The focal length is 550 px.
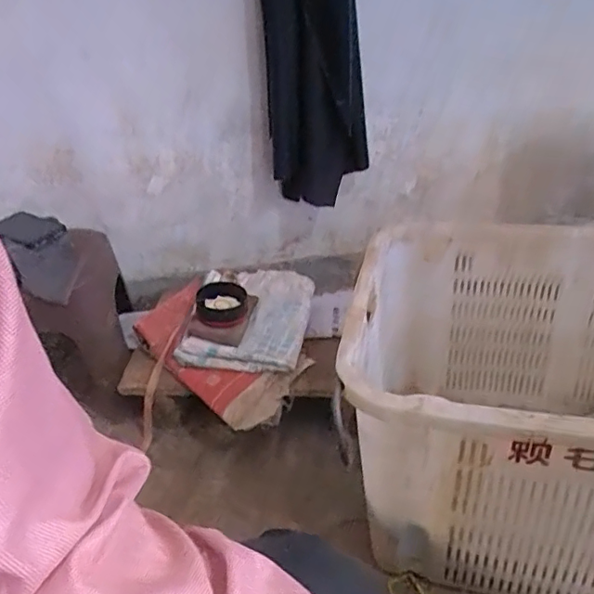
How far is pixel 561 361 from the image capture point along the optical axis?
1031mm

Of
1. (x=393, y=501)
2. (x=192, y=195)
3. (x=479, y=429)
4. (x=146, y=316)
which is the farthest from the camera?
(x=192, y=195)

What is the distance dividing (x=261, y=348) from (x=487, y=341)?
441 mm

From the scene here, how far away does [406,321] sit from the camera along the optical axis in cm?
108.6

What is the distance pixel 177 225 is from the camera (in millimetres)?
1220

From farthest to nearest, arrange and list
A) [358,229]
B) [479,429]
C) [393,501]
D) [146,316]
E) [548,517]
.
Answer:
1. [358,229]
2. [146,316]
3. [393,501]
4. [548,517]
5. [479,429]

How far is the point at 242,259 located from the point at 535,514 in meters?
0.85

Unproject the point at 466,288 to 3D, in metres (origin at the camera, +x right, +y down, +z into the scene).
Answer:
(0.311, -0.016, 1.002)

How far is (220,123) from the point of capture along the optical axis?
111.5 cm

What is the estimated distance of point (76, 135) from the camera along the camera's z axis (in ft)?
3.67

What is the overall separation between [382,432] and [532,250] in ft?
1.59

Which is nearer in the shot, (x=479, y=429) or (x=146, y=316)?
(x=479, y=429)

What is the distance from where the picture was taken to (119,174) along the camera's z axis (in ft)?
3.79

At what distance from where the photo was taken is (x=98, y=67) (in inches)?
42.07

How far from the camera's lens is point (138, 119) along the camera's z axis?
111.0 centimetres

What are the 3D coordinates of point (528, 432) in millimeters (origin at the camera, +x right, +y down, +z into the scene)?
(221, 129, 521)

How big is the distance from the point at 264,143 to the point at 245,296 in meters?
0.32

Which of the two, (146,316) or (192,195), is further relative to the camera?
(192,195)

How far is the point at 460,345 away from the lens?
108.6 centimetres

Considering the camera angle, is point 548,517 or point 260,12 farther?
point 260,12

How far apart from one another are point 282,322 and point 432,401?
553 millimetres

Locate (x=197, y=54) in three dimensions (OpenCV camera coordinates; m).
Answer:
(-0.190, -0.461, 1.039)

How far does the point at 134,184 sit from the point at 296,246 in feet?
1.40
